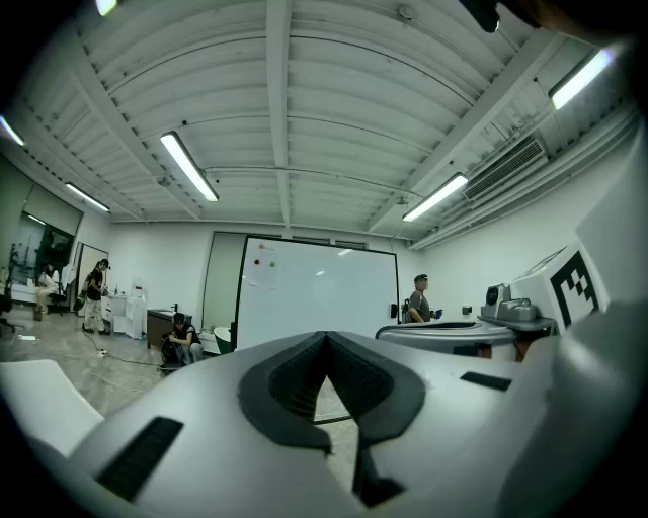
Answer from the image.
In this image, the depth of point <301, 149> is roughly 1.6 m.
The Euclidean distance from point <306, 163> to point <430, 297> measures 3.9 m.
Looking through the camera, point <306, 163> is about 1.8 m away.
When point <277, 148> and point <404, 268> are compared by distance to the camera, the closer is point <277, 148>.
For point <430, 297> versus point <395, 189>, the deeper object is point <430, 297>.
Seen from the camera, point <211, 152> lies at a depth of 1.4 m.
The distance of point <395, 189> from point <211, 152> is about 2.4 m.
